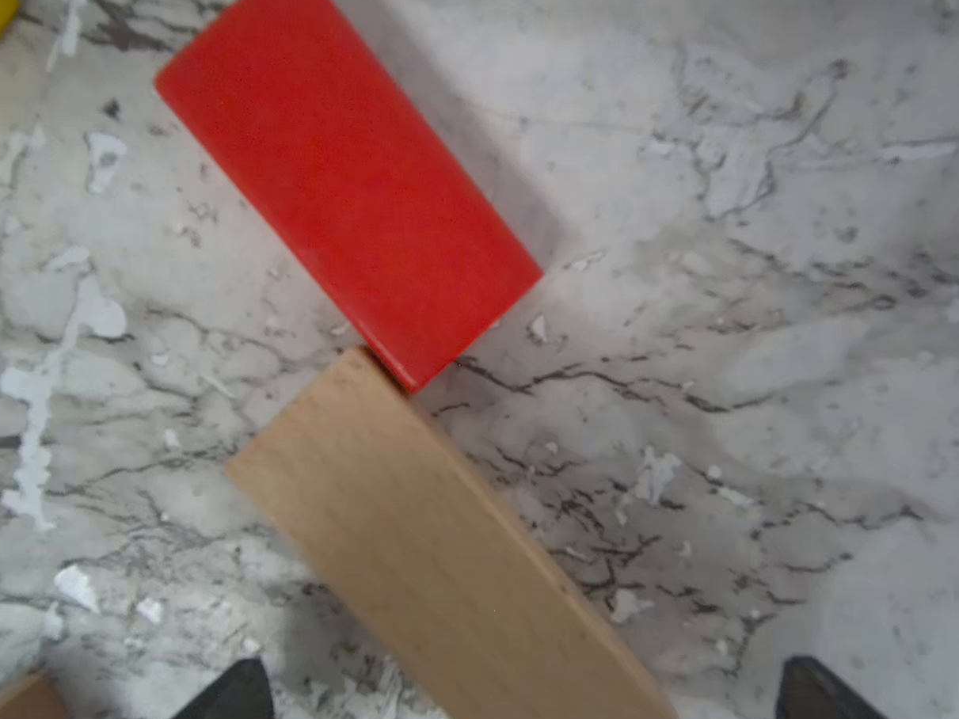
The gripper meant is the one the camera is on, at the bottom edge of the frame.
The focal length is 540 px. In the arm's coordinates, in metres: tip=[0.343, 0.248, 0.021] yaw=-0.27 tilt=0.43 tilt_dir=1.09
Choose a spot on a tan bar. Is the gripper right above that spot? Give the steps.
Tan bar: at (454, 578)
Where the gripper would land: (513, 695)
Gap right in the image ≈ -0.010 m
Gap up in the image ≈ 0.021 m
Image right, in the arm's axes = (cos(yaw), sin(yaw)) = (cos(-0.27), sin(-0.27)) = (0.964, -0.267)
Image up, in the arm's axes = (-sin(yaw), cos(yaw)) = (0.267, 0.964)
Move = gap right × image right + gap up × image up = -0.010 × (0.964, -0.267) + 0.021 × (0.267, 0.964) = (-0.004, 0.023) m
New position = tip + move = (0.343, 0.248) + (-0.004, 0.023) = (0.339, 0.271) m
Distance to move = √((-0.004)² + 0.023²) = 0.023 m
Lined up (within 0.02 m)? 0.023 ≥ 0.02, so no
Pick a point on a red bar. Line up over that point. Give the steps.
Red bar: at (347, 165)
Where the gripper would land: (513, 695)
Gap right in the image ≈ -0.027 m
Gap up in the image ≈ 0.084 m
Image right, in the arm's axes = (cos(yaw), sin(yaw)) = (cos(-0.27), sin(-0.27)) = (0.964, -0.267)
Image up, in the arm's axes = (-sin(yaw), cos(yaw)) = (0.267, 0.964)
Move = gap right × image right + gap up × image up = -0.027 × (0.964, -0.267) + 0.084 × (0.267, 0.964) = (-0.004, 0.088) m
New position = tip + move = (0.343, 0.248) + (-0.004, 0.088) = (0.339, 0.336) m
Distance to move = √((-0.004)² + 0.088²) = 0.088 m
Lined up to begin with (within 0.02 m)? 0.088 ≥ 0.02, so no
